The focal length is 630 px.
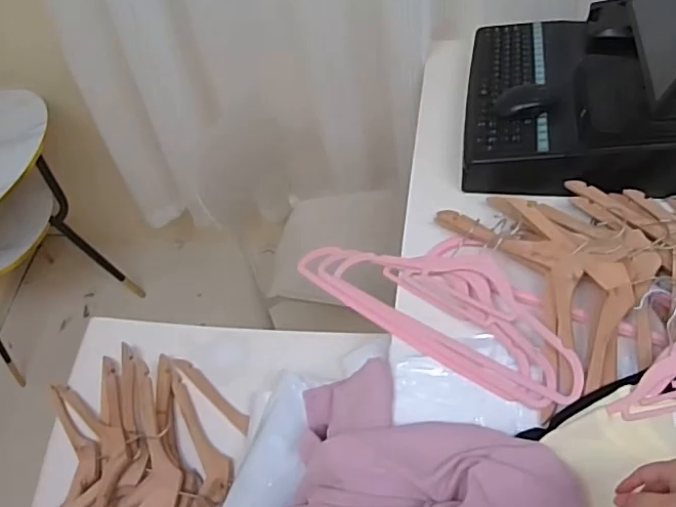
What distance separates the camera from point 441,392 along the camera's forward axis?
2.535 ft

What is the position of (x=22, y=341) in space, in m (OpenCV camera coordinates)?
(-0.988, 0.294, 1.772)

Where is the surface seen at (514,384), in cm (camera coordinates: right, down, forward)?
(21.0, 16.4, 74.2)

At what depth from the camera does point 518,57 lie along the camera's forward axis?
1033mm

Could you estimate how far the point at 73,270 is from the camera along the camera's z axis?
1921 millimetres

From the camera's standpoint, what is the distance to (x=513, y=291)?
0.808m

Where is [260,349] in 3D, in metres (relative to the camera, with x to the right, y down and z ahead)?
(-0.124, 0.153, 0.987)

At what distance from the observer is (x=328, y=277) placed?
0.930m

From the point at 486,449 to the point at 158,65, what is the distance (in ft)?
3.535

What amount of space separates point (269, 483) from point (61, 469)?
0.353 metres

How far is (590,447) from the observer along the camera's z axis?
0.647 metres

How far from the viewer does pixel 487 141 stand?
929mm

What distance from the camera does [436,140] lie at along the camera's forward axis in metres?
1.055

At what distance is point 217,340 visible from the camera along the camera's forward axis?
102.0 cm
